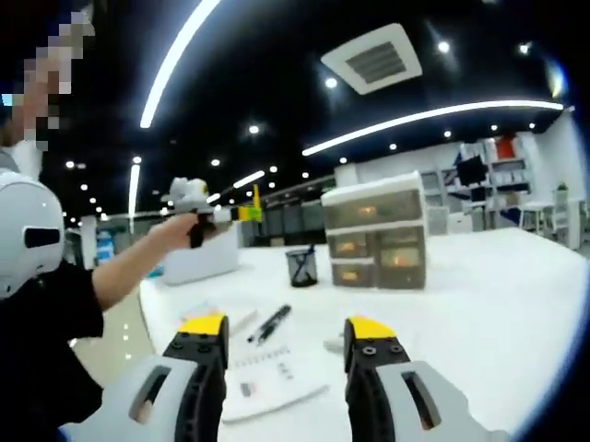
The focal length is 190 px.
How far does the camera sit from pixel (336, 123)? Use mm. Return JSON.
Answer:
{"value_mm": 3267}
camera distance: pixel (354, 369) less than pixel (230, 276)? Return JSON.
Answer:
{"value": true}
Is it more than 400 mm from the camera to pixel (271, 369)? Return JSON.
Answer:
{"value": false}
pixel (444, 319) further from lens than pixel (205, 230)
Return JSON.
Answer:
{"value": false}
